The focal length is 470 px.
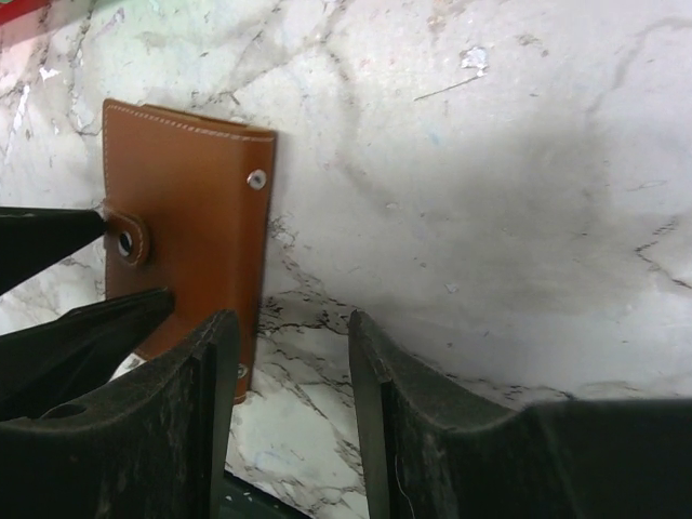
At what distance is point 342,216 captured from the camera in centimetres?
14.9

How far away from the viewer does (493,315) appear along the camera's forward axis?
13.0 centimetres

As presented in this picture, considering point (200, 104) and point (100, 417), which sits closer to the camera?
point (100, 417)

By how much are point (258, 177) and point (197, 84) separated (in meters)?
0.049

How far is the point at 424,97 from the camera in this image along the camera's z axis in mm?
128

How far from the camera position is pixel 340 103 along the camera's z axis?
0.463 ft

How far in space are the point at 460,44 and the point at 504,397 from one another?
0.094 metres

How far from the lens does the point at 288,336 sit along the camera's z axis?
0.560 feet

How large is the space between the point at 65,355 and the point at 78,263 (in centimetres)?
12.5

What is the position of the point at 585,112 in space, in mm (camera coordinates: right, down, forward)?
(54, -33, 110)

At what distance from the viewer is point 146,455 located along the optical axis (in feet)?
0.226

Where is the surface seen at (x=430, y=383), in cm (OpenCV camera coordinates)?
(1.6, 2.3, 8.8)

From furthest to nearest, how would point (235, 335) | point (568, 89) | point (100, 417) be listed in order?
point (235, 335) > point (568, 89) > point (100, 417)

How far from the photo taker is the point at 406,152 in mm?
134

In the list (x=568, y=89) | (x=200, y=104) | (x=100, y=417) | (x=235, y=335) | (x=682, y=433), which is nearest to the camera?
(x=682, y=433)

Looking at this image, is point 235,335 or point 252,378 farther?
point 252,378

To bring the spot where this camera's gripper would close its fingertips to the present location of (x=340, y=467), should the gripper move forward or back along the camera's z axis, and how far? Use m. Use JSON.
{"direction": "forward", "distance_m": 0.022}

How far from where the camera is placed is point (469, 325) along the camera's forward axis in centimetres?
13.4

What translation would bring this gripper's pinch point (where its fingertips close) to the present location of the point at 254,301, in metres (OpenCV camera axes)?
(-0.017, -0.004, 0.024)

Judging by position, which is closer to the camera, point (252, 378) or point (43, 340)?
point (43, 340)

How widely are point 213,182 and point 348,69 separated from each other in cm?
5.8

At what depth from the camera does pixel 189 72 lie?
0.558 feet

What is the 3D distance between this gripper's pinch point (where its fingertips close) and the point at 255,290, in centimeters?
2.9

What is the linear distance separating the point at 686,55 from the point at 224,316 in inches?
4.88

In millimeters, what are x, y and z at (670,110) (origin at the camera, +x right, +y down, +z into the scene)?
(67, -31, 102)

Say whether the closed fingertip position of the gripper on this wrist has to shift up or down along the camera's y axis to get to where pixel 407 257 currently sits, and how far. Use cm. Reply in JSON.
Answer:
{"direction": "up", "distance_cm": 2.0}
